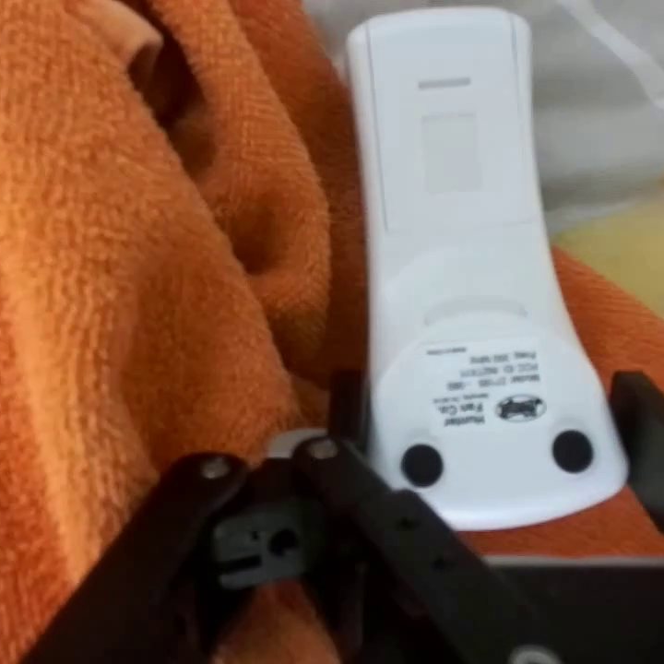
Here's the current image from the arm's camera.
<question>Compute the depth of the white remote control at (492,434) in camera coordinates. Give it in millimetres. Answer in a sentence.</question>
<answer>From the lens, the white remote control at (492,434) is about 143 millimetres away.</answer>
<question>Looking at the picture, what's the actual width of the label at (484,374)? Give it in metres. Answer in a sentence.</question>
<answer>Side to side, the width of the label at (484,374) is about 0.025 metres.</answer>
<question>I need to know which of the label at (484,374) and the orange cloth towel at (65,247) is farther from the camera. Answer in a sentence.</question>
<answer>Ranking the label at (484,374) and the orange cloth towel at (65,247) by depth, the farther comes out as the label.</answer>
